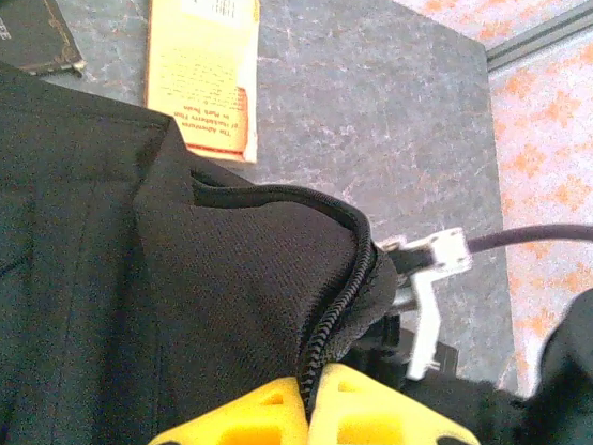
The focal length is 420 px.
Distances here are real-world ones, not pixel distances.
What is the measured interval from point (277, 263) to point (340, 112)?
0.45 meters

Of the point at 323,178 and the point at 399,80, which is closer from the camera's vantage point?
the point at 323,178

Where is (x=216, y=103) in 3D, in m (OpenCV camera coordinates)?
(-0.076, -0.114, 0.407)

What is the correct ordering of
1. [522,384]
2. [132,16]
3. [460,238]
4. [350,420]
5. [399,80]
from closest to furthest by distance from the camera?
[350,420]
[460,238]
[132,16]
[399,80]
[522,384]

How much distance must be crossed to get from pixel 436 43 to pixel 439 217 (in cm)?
28.2

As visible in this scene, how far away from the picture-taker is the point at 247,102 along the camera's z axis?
1.391ft

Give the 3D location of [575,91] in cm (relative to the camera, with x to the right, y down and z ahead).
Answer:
(44.8, -21.1, 66.8)

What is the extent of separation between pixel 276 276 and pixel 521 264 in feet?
2.38

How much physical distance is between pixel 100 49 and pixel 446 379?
1.243 feet

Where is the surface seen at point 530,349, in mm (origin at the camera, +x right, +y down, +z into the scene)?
(399, 217, 699)

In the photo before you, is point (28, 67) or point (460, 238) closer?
point (460, 238)

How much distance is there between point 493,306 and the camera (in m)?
0.67

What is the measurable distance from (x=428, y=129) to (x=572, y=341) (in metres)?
0.53

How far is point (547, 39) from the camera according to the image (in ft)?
2.25

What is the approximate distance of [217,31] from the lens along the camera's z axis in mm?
417

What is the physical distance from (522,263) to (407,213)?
11.40 inches

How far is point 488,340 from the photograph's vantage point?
648 millimetres

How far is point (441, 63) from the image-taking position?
2.192 feet

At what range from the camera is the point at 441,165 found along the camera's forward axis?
0.64 metres

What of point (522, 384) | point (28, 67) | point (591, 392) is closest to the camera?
point (591, 392)

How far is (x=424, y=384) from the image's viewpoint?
20.3 centimetres

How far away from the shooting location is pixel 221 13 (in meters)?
0.42

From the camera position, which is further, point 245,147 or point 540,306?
point 540,306
